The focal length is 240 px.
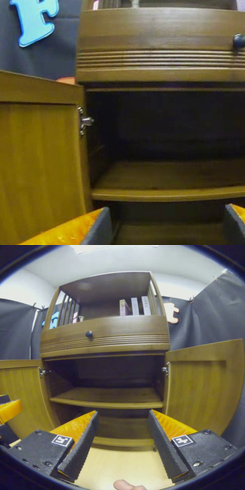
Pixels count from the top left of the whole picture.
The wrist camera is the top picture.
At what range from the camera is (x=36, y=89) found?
27.3cm

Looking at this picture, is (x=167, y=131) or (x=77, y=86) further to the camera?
(x=167, y=131)

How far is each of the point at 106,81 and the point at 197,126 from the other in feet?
1.459

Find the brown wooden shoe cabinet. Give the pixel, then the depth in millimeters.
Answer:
[212,50], 355 millimeters

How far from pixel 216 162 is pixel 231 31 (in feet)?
1.323

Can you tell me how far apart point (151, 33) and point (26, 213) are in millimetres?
350

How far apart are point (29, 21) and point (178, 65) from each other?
769mm

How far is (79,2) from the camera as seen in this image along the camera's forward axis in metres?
0.862

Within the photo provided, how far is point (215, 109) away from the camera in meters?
0.708

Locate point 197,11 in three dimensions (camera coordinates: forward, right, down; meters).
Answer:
(0.356, 0.123, -0.219)

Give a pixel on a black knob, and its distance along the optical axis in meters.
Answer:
[240,41], 0.335 meters

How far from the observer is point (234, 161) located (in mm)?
596

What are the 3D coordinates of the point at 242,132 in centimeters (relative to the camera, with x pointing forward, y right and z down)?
(70.1, 38.5, 4.1)

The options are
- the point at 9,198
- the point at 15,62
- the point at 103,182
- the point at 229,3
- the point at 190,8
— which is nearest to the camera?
the point at 9,198

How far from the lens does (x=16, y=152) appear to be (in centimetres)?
24.1

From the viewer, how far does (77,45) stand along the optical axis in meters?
0.381

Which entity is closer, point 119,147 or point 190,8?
point 190,8

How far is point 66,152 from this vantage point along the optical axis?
1.165 ft

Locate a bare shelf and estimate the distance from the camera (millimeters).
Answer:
(212, 178), 465 millimeters

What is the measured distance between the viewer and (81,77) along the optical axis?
379 millimetres
